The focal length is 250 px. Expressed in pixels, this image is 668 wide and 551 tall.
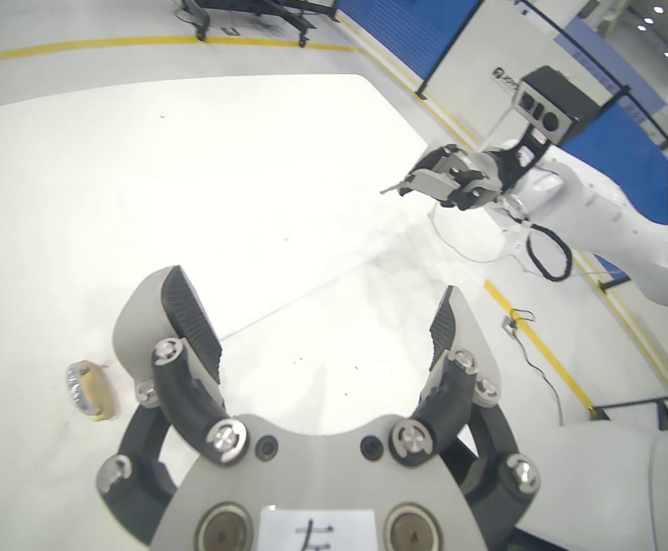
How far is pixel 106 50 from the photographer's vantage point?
1.278 meters

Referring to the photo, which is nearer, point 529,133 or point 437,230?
point 529,133

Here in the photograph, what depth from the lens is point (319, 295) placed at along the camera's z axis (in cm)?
32.2

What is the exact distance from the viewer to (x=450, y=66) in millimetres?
2363

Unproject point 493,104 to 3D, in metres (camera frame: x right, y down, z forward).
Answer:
(1.628, -1.659, 2.292)

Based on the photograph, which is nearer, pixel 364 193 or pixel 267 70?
pixel 364 193

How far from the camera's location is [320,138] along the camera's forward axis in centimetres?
45.8

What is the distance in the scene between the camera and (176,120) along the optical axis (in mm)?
338

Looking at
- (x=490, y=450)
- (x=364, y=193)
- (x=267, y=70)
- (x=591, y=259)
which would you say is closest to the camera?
(x=490, y=450)

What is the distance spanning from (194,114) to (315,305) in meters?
0.334

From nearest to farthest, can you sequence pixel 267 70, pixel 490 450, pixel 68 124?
pixel 490 450 → pixel 68 124 → pixel 267 70

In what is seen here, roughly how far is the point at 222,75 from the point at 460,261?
191.4 cm

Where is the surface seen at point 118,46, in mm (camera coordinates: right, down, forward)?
(-1230, -1360, 1325)

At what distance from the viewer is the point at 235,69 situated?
1642mm

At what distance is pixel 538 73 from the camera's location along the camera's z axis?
0.198 m

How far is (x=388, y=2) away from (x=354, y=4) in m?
0.439

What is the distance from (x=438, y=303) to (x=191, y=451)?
38.5 cm

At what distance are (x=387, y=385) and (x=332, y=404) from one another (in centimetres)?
8.2

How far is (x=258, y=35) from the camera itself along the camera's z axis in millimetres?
1944

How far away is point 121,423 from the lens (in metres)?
0.192

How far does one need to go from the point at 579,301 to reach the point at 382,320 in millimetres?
2873

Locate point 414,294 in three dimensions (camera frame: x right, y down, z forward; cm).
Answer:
(14.2, 3.1, 39.8)

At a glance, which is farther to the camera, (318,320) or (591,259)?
(591,259)
